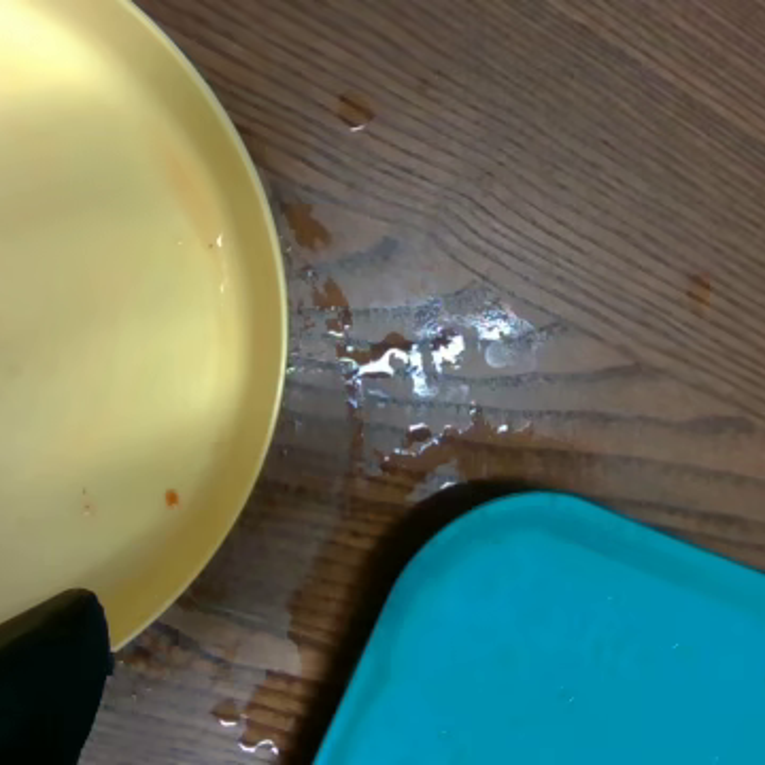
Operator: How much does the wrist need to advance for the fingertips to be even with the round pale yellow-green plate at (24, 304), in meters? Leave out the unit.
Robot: 0.092
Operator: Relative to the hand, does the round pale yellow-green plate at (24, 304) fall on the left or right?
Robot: left
